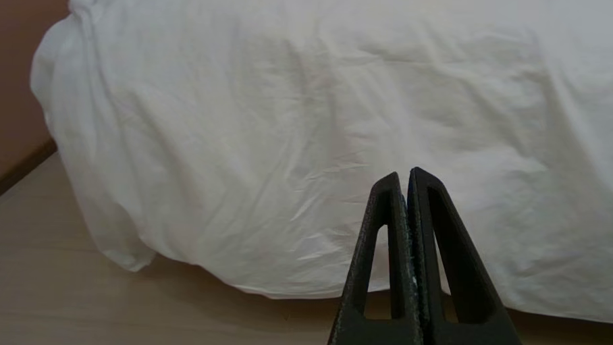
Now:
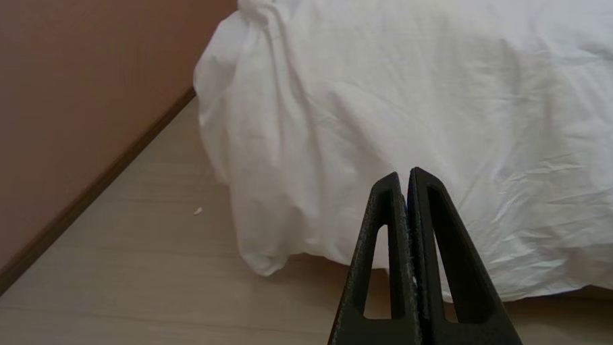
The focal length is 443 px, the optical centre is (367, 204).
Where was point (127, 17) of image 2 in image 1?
[39, 15]
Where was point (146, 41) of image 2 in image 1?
hidden
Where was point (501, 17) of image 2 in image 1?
[288, 18]
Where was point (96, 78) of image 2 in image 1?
[0, 75]
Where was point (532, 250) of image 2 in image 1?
[339, 247]
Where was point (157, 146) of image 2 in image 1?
hidden
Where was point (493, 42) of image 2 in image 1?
[279, 42]
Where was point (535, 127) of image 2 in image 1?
[323, 126]
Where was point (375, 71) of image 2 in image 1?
[173, 72]
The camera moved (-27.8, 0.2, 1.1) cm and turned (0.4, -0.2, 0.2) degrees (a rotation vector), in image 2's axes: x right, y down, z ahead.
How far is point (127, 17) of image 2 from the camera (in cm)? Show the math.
Match in image 1: (39, 15)
Lens distortion: small
With the camera's turn undone = (39, 15) rotated by (-0.4, 0.2, -0.2) degrees = (42, 20)
Parallax in x = 42 − 127 = -85 px
Pixels from centre = 42 − 367 = -325 px
Depth = (focal length × move right − pixels from centre × move ahead) / parallax = (443 × (-27.8) − (-325) × 1.1) / (-85) = (-12315.4 − (-357.5)) / (-85) = -11957.9 / (-85) = 140.7 cm
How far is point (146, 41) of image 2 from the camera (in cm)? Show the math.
Match in image 1: hidden, so can't triangulate
Estimated depth ≈ 148.5 cm
